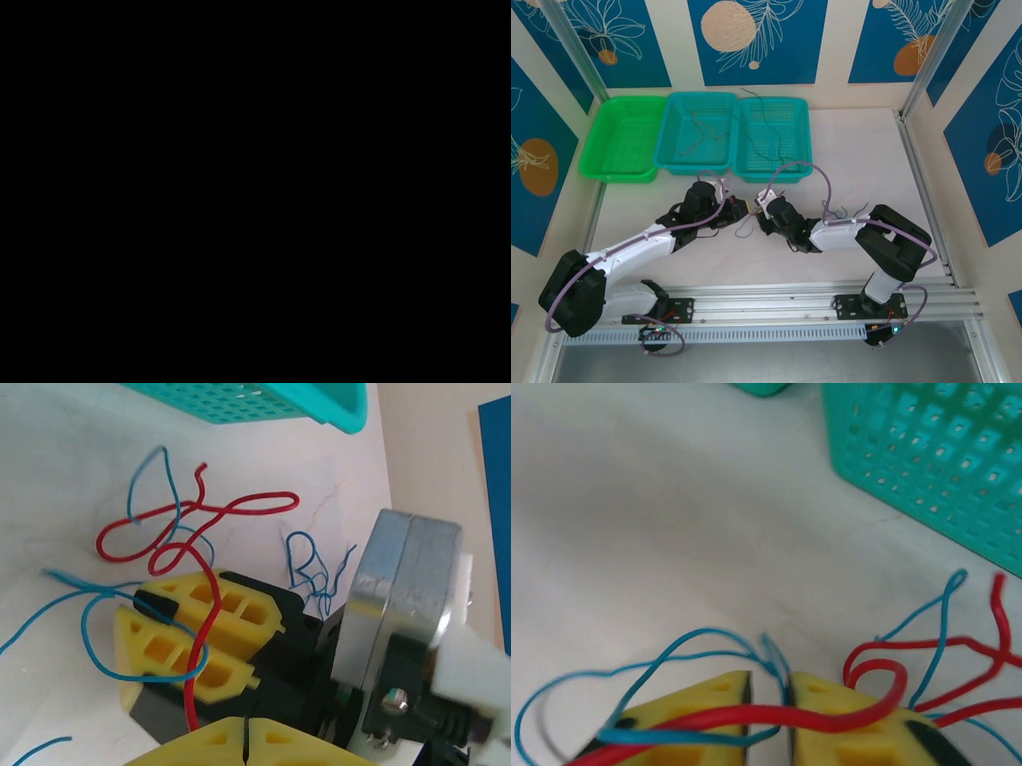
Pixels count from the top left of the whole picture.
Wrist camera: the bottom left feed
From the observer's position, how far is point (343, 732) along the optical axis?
13.8 centimetres

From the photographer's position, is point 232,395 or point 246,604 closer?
point 246,604

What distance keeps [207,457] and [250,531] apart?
6.8 cm

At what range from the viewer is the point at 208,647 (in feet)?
0.486

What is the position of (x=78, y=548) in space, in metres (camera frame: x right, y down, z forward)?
(-0.093, -0.014, 0.206)

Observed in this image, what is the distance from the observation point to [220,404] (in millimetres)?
252

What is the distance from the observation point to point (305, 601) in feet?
1.285

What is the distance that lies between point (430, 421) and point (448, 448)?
0.055 meters

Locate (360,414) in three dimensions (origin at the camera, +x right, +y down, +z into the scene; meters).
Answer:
(0.068, -0.104, 0.263)

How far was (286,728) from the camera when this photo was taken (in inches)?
3.27

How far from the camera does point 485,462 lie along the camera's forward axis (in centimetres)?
63.1

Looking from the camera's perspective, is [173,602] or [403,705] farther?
[173,602]

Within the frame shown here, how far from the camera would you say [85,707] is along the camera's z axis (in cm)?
19.8

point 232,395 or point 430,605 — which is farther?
point 232,395

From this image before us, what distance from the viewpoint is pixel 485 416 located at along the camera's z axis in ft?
2.070

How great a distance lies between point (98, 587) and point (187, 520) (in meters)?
0.085

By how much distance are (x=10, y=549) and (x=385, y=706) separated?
0.563 feet
